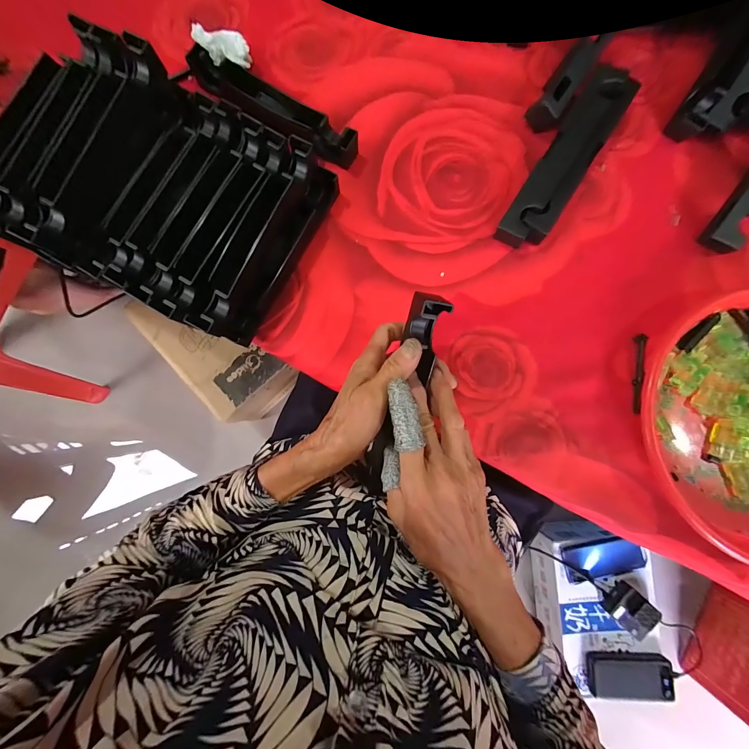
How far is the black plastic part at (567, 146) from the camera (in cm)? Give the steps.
Edge pixels: (621, 70), (511, 246)
Physical size ~ 21.1 cm
Size in the image = sqrt((621 - 511)**2 + (246 - 70)**2) = 208 px
Focal length ~ 330 px
Depth = focal length * physical size / size in the image = 330 * 21.1 / 208 = 33.5 cm
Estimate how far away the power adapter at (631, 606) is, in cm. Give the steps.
Edge pixels: (608, 590), (653, 629)
Physical size ~ 12.0 cm
Size in the image = sqrt((653 - 608)**2 + (629 - 590)**2) = 60 px
Depth = focal length * physical size / size in the image = 330 * 12.0 / 60 = 66.0 cm
